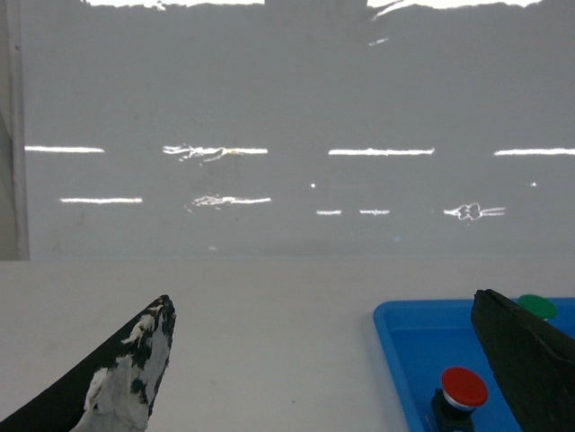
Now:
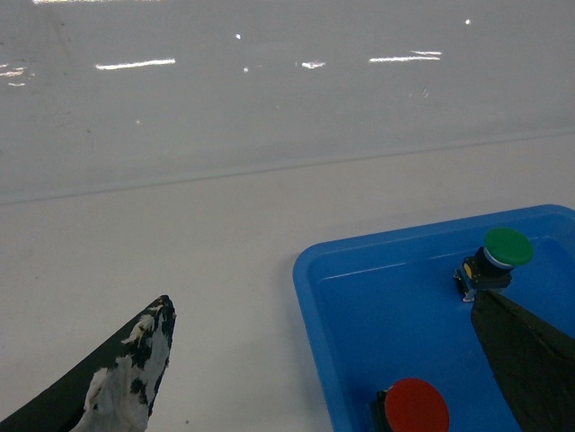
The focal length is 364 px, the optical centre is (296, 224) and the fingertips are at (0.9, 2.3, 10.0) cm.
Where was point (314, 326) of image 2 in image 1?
[389, 347]
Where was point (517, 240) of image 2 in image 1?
[544, 303]
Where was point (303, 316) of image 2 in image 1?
[381, 343]
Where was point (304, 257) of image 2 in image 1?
[381, 307]
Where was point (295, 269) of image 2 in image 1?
[374, 313]
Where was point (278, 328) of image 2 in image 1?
[360, 354]
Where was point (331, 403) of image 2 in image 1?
[403, 401]
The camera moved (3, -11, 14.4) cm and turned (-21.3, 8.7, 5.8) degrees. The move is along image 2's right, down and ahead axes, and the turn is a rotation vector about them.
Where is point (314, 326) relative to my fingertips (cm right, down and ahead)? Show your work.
Same point in image 1: (389, 347)
Lens distortion: small
Without the rotation = (389, 347) rotated by (21.3, -8.7, -5.8) degrees = (333, 199)
Disparity in y = 199 - 326 = -127 px
Pixels from centre = 199 - 224 = -25 px
Depth = (focal length * move down - pixels from centre * move ahead) / disparity = (364 * (-11) - (-25) * 14.4) / (-127) = (-4004 - (-360)) / (-127) = -3644 / (-127) = 28.7 cm
Right of the camera = (x - centre x) * depth / focal length = (314 - 296) * 28.7 / 364 = 1.4 cm
Down from the camera = (y - centre y) * depth / focal length = (326 - 224) * 28.7 / 364 = 8.0 cm
Offset = (right, down, depth) - fingertips = (1.4, 8.0, 28.7) - (0.9, 2.3, 10.0) = (0.5, 5.7, 18.7) cm
Between the fingers? no
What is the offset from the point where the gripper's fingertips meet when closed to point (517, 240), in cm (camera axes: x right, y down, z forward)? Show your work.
Same point in image 1: (544, 303)
Lens distortion: small
Without the rotation = (544, 303) rotated by (21.3, -8.7, -5.8) degrees = (470, 144)
Disparity in y = 144 - 240 = -96 px
Pixels from centre = 144 - 224 = -80 px
Depth = (focal length * move down - pixels from centre * move ahead) / disparity = (364 * (-11) - (-80) * 14.4) / (-96) = (-4004 - (-1152)) / (-96) = -2852 / (-96) = 29.7 cm
Right of the camera: about 18.2 cm
Down from the camera: about 1.4 cm
Offset = (right, down, depth) - fingertips = (18.2, 1.4, 29.7) - (0.9, 2.3, 10.0) = (17.3, -0.9, 19.7) cm
Between the fingers? no
